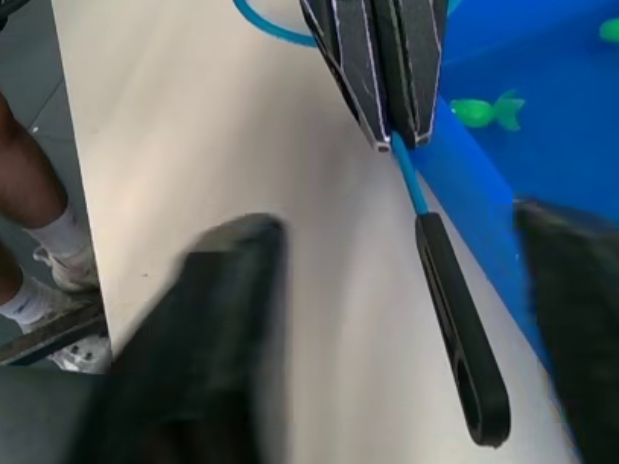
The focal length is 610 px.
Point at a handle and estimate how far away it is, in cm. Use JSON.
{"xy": [482, 390], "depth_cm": 8.8}
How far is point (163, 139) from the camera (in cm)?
36.5
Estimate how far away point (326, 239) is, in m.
0.302
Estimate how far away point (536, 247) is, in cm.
8.8
